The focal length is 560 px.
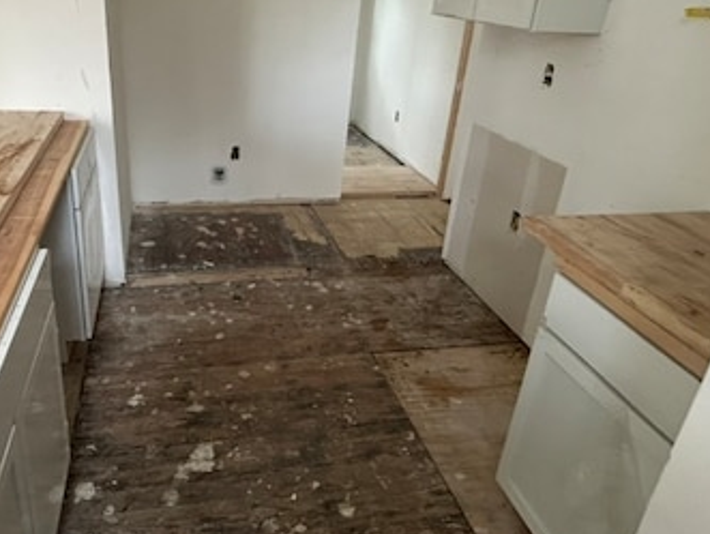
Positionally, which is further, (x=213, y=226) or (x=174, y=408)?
(x=213, y=226)

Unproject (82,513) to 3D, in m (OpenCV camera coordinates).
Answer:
(-0.84, 0.75, 1.66)

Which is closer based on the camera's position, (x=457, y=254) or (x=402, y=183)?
(x=457, y=254)

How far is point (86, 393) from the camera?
208cm

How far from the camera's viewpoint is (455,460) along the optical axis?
82.9 inches

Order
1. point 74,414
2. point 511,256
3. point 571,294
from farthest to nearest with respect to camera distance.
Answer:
point 511,256 → point 74,414 → point 571,294

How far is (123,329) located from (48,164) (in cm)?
94

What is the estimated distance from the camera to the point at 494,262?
2.97 metres

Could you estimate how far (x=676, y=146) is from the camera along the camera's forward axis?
6.41ft

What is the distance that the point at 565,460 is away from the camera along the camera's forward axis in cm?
166

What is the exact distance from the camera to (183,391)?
7.13ft

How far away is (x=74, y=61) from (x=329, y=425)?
1.83 metres

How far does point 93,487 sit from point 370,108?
195 inches

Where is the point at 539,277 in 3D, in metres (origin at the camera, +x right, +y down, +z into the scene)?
(0.79, 0.03, 2.66)

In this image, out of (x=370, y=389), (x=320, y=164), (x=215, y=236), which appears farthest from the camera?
(x=320, y=164)

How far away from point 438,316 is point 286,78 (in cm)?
192

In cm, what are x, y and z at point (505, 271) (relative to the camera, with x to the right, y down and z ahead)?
(70, 0, 289)

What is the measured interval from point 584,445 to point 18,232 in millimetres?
1557

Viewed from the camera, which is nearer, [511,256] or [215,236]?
[511,256]

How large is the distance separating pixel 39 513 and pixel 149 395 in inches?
33.8

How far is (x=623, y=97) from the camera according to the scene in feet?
7.00

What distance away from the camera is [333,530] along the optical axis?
1.77 metres

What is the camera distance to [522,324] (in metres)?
2.78
